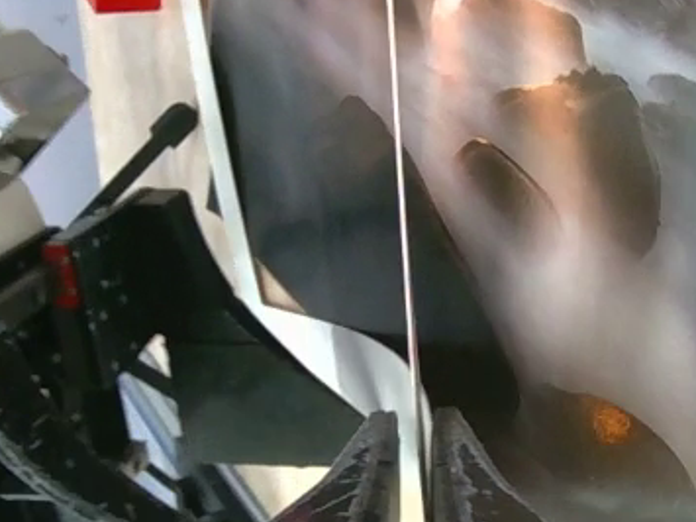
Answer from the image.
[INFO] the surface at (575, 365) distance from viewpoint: 21 centimeters
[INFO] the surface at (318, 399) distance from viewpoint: 30 centimeters
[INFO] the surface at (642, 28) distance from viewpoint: 17 centimeters
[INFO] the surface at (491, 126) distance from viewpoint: 22 centimeters
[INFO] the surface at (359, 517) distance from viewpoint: 9 centimeters
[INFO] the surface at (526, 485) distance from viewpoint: 24 centimeters
